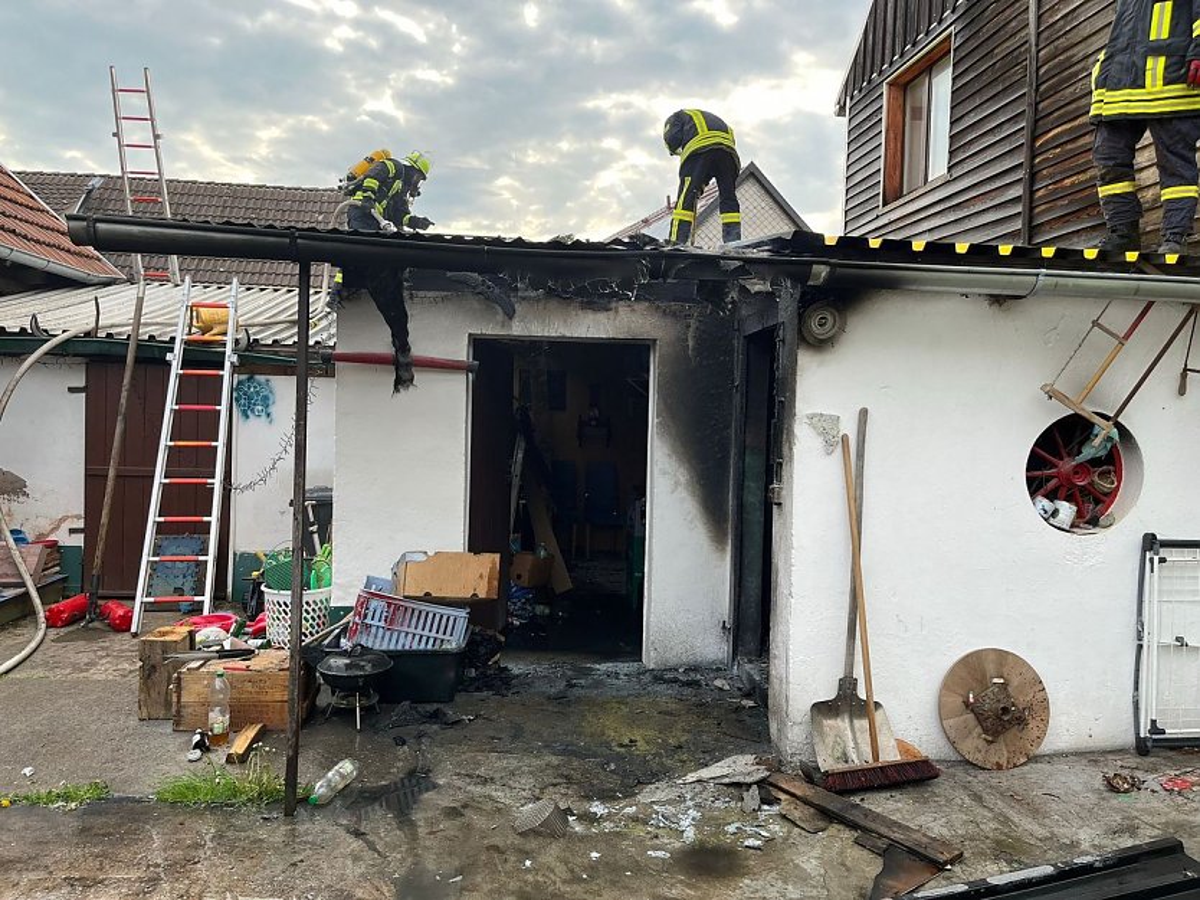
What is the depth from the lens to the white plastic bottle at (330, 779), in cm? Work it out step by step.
Edges: (310, 803), (356, 762)
Physical size across the view ≈ 33.0 cm
Apparent size = √((356 - 310)² + (803 - 762)²) = 62 px
Focal length ≈ 820 px
Depth = focal length · physical size / apparent size = 820 · 33.0 / 62 = 436.5 cm
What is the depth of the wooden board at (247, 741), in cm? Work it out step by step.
Edges: (255, 723), (231, 763)
Physical size across the view ≈ 27.6 cm
Apparent size = √((255 - 231)² + (763 - 723)²) = 47 px
Depth = focal length · physical size / apparent size = 820 · 27.6 / 47 = 481.5 cm
